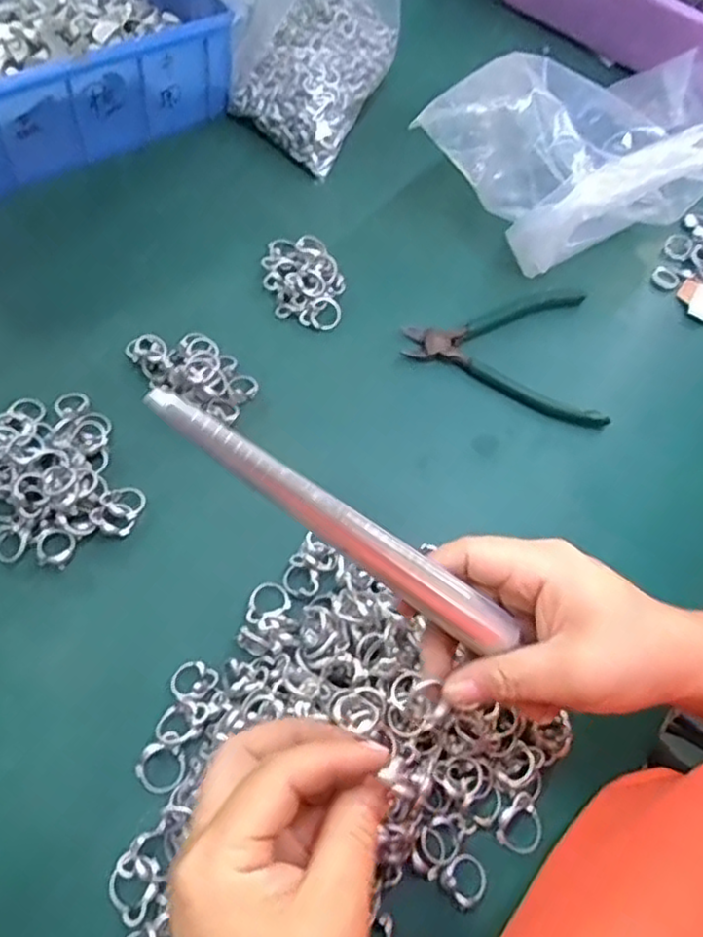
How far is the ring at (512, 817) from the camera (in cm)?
33.6
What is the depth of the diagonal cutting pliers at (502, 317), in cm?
47.8
